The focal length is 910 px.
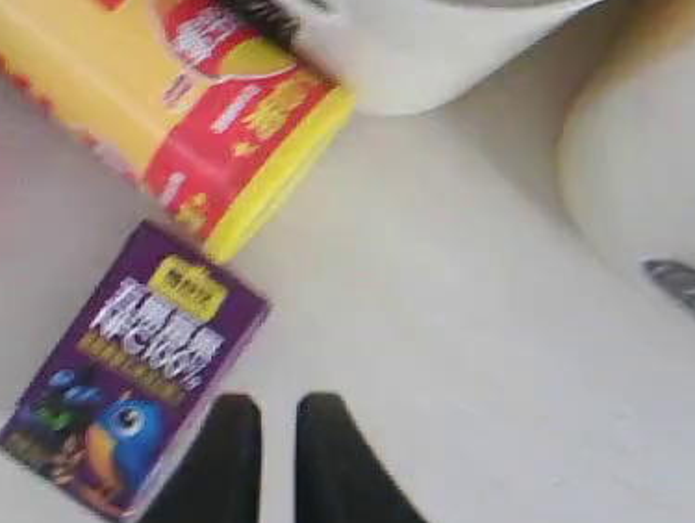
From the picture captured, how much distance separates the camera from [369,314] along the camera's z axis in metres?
0.33

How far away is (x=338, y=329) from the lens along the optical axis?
32.8 cm

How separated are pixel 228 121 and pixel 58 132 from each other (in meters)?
0.09

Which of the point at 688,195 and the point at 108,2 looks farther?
the point at 108,2

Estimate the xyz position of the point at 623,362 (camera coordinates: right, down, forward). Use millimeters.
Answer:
(99, 36, 338)

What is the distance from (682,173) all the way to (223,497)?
0.17 m

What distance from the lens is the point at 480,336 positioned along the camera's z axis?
33.4cm

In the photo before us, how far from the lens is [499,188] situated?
34.0 centimetres

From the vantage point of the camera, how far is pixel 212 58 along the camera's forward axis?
26.3cm

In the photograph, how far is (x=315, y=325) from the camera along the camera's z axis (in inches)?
12.89

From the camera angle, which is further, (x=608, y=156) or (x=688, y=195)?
(x=608, y=156)

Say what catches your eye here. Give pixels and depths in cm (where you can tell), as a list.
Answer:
- yellow tube (39, 13): 25.7 cm
- square bin (482, 13)
- circle bin (686, 162): 22.4 cm

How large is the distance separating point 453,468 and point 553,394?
0.04m

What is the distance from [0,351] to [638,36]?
23.7cm

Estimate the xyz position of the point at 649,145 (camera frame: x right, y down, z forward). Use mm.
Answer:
(78, -30, 241)

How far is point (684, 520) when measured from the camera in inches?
13.17

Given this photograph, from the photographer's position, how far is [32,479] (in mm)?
312

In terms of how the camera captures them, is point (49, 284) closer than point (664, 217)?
No
